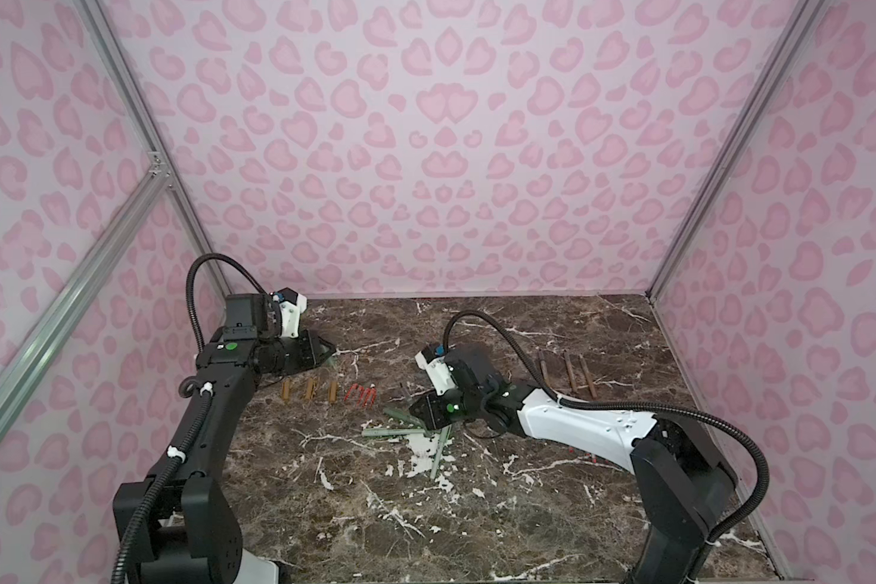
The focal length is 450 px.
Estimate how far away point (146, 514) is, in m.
0.424
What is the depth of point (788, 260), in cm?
83.1
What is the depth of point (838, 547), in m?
0.743
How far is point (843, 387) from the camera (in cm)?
73.7
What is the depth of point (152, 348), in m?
0.940
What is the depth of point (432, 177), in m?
1.006
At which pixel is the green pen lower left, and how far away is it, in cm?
(369, 431), 96.5 cm
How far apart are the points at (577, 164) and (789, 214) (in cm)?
40.4
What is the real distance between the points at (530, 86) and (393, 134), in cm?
28.6
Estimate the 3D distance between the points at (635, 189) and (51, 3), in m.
1.132
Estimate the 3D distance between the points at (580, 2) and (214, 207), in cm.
85.8
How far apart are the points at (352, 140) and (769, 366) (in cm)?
96.2
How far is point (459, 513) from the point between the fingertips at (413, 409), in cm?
21.9
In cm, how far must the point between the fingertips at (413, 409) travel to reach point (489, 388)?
22.1
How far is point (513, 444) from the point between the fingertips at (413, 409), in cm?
24.2
